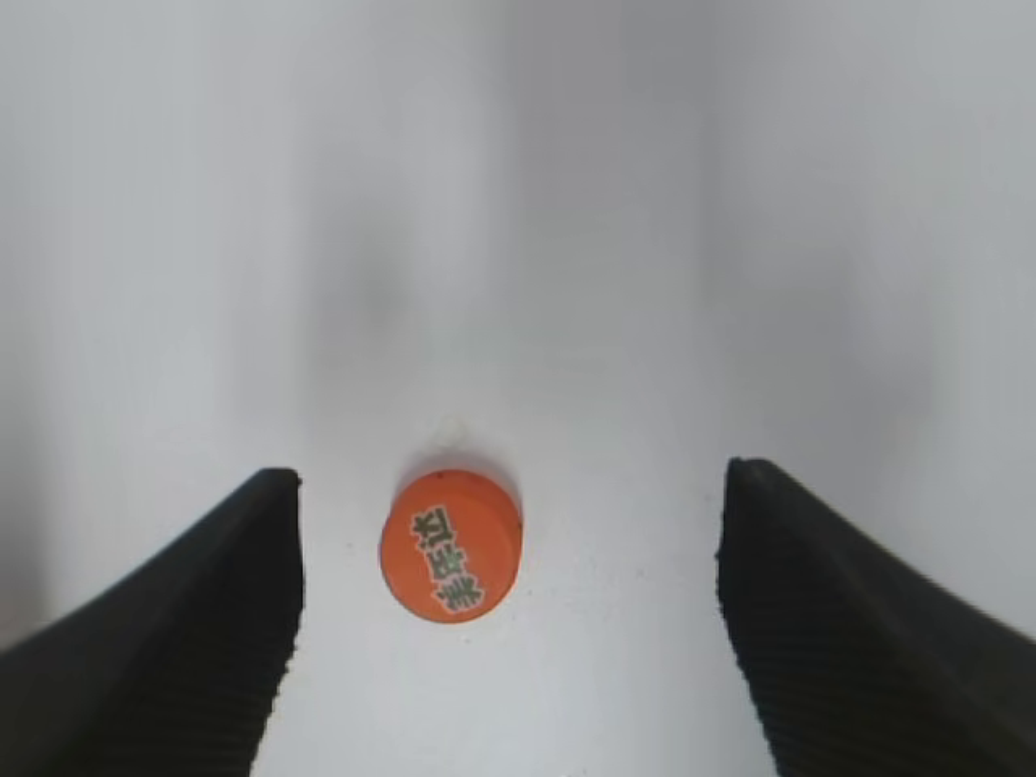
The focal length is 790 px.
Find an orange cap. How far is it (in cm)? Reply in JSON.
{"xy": [450, 538], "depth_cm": 15.2}
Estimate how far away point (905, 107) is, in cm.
15.2
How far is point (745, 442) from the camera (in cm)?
16.4
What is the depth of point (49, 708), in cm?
6.4
